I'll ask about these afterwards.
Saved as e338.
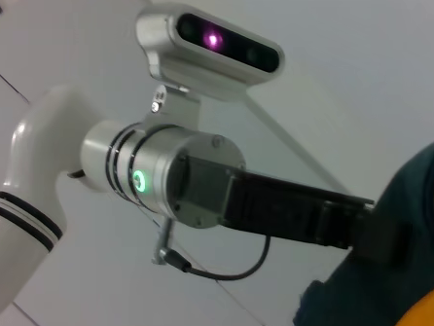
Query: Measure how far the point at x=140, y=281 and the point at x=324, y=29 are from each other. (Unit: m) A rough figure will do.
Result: approximately 0.8 m
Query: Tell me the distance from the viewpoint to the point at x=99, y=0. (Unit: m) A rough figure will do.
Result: approximately 1.4 m
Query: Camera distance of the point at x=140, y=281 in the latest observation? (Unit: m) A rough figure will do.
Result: approximately 1.4 m
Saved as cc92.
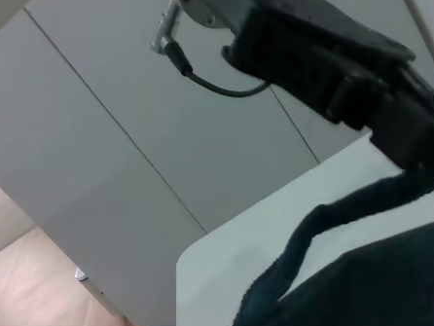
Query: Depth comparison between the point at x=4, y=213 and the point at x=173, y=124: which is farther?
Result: the point at x=4, y=213
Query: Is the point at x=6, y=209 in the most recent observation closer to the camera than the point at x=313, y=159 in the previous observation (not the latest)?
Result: no
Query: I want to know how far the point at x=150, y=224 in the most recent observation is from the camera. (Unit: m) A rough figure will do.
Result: approximately 1.6 m
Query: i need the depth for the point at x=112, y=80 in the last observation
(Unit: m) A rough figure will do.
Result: approximately 1.4 m
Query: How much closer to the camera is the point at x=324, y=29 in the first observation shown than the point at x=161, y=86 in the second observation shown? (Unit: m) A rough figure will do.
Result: 0.5 m
